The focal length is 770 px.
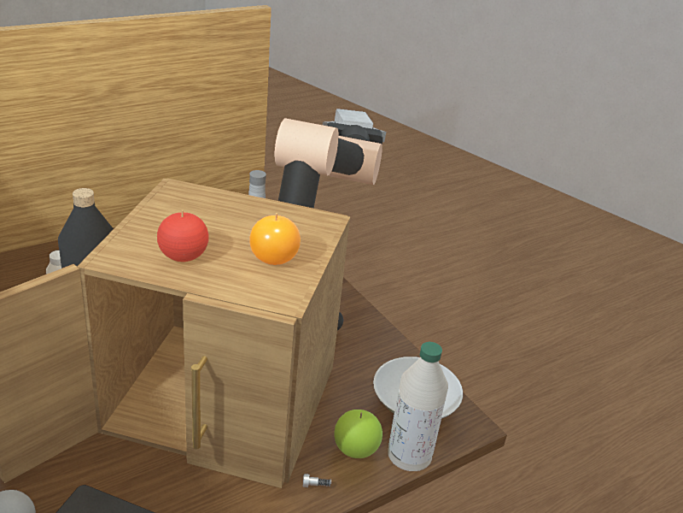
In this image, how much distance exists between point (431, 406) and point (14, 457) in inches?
23.15

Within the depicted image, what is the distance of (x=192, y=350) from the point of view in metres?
1.01

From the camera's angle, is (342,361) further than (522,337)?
No

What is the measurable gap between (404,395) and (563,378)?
1.66 metres

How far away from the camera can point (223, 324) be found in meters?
0.98

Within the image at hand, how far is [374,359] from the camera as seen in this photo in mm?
1375

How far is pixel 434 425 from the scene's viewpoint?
3.694ft

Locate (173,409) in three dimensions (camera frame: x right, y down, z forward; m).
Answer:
(-0.265, 0.242, 1.215)

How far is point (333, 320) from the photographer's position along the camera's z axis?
1.23 metres

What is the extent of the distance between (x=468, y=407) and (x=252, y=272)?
484 millimetres

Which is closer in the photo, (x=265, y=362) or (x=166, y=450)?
(x=265, y=362)

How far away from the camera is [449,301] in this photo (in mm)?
2918

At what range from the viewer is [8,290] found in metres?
0.95

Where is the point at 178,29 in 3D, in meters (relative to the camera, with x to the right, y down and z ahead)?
(-0.318, -0.443, 1.504)

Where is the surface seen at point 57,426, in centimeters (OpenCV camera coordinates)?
(-40.7, 24.3, 110.3)

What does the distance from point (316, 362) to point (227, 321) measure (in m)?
0.22

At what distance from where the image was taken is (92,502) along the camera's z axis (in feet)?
3.48

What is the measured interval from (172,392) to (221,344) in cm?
29.8

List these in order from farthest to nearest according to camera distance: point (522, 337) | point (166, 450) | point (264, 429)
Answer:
point (522, 337) > point (166, 450) > point (264, 429)

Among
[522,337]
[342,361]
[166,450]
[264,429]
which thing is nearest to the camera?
[264,429]

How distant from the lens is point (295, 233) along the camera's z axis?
1030 millimetres

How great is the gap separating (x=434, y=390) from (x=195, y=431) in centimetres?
33.6
